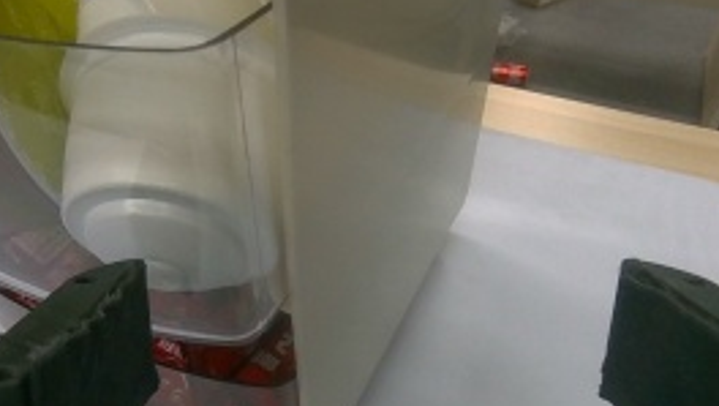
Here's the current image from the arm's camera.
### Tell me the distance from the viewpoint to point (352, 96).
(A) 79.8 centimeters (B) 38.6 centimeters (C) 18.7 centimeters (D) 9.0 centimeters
(D) 9.0 centimeters

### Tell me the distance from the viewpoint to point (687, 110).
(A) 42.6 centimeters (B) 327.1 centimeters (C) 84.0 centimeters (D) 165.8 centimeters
(D) 165.8 centimeters

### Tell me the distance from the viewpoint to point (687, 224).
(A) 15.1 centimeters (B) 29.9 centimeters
(B) 29.9 centimeters

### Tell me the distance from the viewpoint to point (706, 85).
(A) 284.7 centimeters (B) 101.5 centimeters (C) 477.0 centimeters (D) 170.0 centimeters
(D) 170.0 centimeters

